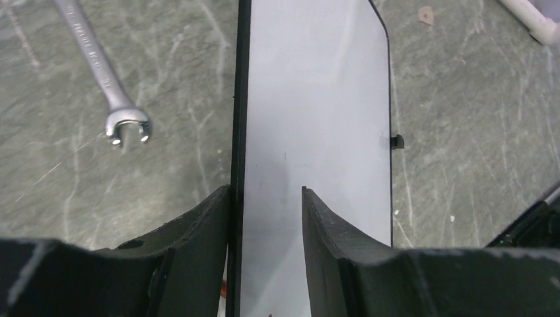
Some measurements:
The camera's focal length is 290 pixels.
- Along the tool's pointing axis, how far past the tip is the wrench located at <125, 113>? Report lengths in centimeters.
- about 15 cm
- Relative to where the hand is now, is the wrench located at <125, 113> left or right?
- left
